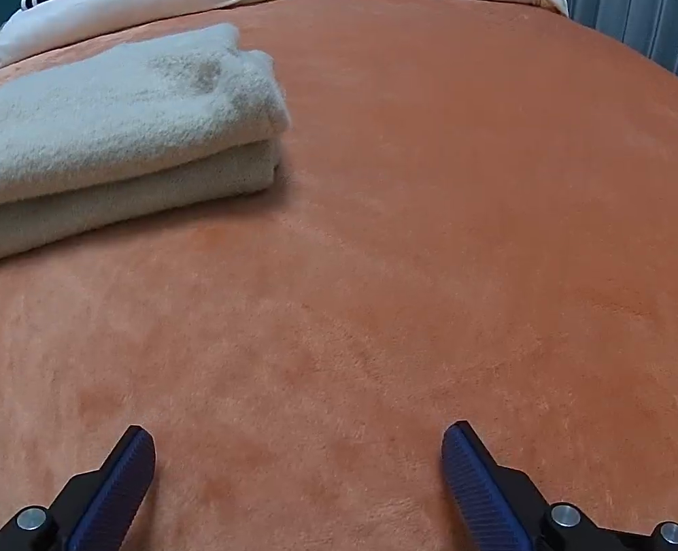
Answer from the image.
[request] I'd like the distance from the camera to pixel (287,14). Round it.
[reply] roughly 66 centimetres
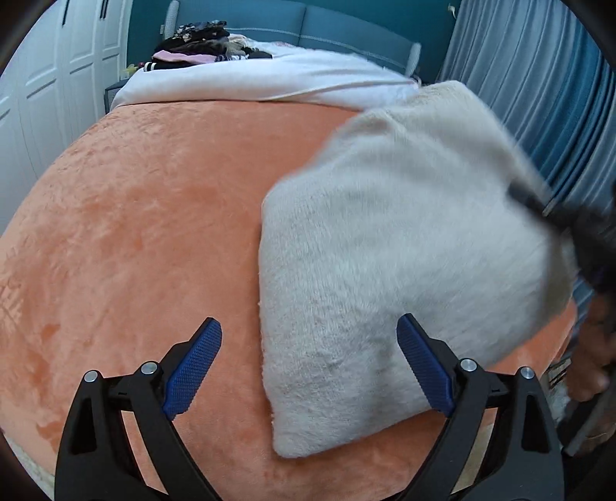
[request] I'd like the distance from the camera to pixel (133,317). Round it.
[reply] roughly 21 centimetres
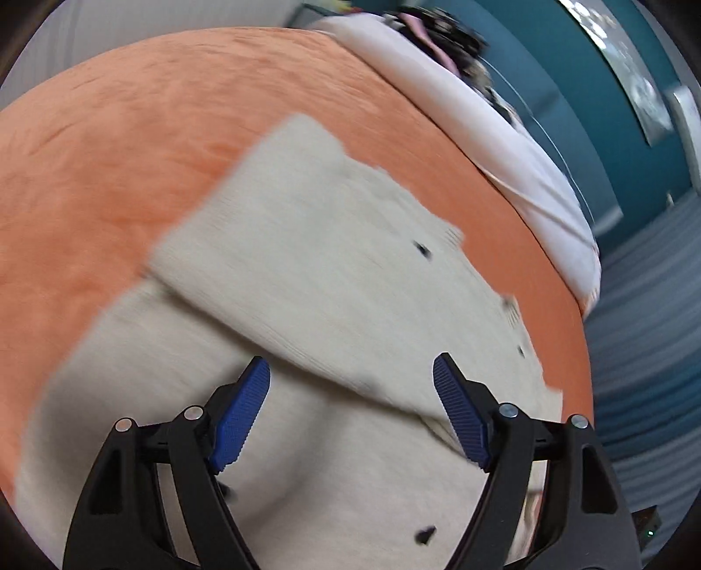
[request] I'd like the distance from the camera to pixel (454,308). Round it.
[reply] roughly 27 centimetres
